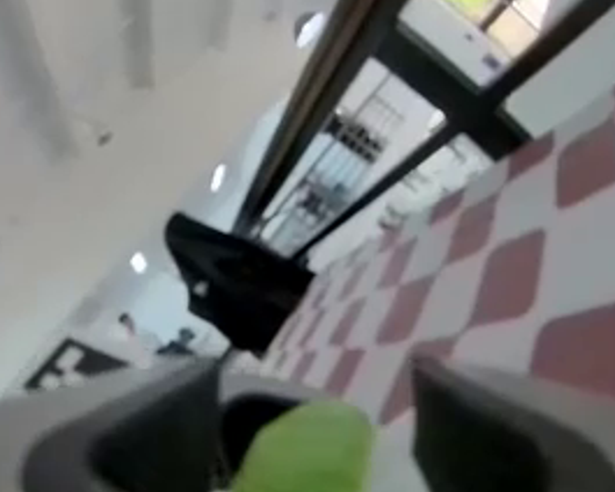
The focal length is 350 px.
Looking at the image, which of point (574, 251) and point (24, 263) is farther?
point (24, 263)

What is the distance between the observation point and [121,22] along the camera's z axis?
3.350 metres

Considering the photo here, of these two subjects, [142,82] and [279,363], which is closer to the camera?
[279,363]

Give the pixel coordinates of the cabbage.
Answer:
[302, 490]

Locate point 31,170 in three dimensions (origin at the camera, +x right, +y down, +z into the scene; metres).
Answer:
(-3.452, -0.838, 3.613)

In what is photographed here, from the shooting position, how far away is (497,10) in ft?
17.659

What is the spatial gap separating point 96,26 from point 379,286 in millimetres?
4330

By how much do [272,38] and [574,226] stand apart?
6479 mm

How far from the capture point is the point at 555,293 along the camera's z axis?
20.2cm

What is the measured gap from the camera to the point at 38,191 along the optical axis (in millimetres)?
3913

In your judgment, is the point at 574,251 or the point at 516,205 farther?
the point at 516,205

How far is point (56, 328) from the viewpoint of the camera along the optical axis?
3952mm

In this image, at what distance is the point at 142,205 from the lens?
4.526 metres

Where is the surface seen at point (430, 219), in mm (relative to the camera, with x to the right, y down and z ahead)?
(171, -35, 470)

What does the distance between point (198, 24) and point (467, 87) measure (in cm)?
550.4

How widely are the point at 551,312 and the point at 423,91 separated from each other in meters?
0.355

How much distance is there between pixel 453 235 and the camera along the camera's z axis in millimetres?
382

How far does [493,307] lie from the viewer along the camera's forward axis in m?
0.252
